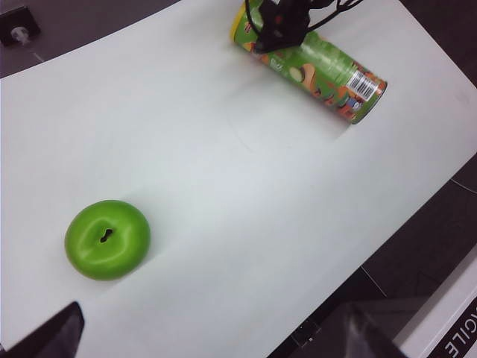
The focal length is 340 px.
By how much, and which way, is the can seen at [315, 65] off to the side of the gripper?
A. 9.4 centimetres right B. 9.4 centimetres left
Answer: A.
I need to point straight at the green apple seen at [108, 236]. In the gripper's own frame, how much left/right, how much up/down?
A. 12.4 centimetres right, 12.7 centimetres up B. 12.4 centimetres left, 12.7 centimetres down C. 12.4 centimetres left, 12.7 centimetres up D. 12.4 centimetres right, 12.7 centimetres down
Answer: B.
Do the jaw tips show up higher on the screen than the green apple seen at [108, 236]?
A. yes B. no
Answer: B.
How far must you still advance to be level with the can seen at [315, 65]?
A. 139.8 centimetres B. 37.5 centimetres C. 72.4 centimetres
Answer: B.
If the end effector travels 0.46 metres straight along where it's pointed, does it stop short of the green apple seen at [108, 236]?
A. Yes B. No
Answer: B.
